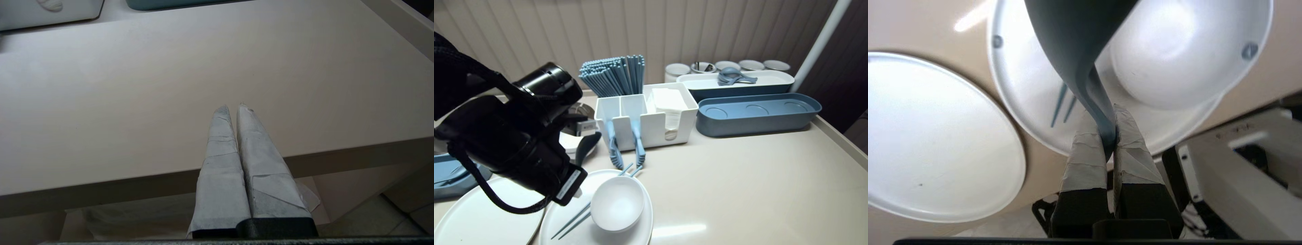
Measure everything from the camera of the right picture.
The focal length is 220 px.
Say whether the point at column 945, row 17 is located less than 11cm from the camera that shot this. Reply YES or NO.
NO.
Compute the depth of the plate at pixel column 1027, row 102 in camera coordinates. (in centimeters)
About 23.1cm.
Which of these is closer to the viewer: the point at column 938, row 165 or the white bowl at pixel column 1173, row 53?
The white bowl at pixel column 1173, row 53.
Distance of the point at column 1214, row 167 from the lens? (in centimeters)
About 31.4cm.
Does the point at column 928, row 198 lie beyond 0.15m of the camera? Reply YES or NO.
YES.
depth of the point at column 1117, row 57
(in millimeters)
About 201mm.
